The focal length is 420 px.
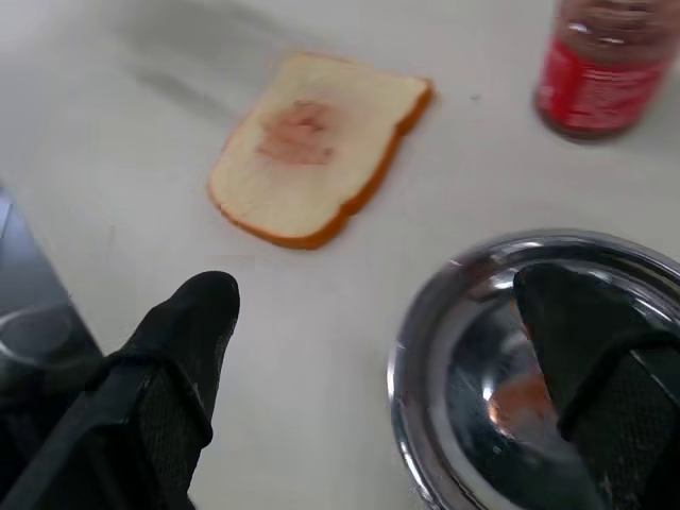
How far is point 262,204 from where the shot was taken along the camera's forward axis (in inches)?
9.67

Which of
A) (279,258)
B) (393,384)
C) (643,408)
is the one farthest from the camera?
(279,258)

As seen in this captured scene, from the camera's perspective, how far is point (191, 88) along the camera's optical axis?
0.31 metres

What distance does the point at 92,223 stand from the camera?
28.0 centimetres

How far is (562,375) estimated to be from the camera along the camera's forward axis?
75 mm

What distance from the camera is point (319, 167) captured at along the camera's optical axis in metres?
0.25

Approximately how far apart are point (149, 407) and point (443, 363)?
151mm

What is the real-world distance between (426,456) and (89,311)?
0.21 metres

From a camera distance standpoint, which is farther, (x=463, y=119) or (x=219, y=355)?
(x=463, y=119)

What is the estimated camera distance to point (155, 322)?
76 mm

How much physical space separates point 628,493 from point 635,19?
192 millimetres

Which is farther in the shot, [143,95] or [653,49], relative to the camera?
[143,95]

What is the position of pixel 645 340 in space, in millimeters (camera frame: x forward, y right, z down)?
(66, 49, 13)

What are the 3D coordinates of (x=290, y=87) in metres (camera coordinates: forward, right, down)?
(0.280, -0.030, -0.113)

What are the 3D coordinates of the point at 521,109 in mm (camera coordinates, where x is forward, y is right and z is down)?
(246, 109, -86)

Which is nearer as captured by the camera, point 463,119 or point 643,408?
point 643,408

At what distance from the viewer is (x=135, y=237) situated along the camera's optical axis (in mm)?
268

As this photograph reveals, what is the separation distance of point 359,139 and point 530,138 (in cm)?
9.7

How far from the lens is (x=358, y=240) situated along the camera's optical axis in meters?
0.23

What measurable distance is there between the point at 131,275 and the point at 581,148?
0.891 ft

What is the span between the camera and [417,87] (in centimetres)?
25.8

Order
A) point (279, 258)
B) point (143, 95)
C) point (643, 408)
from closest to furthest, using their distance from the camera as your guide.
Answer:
point (643, 408) → point (279, 258) → point (143, 95)

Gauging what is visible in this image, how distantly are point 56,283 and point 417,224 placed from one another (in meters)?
0.23
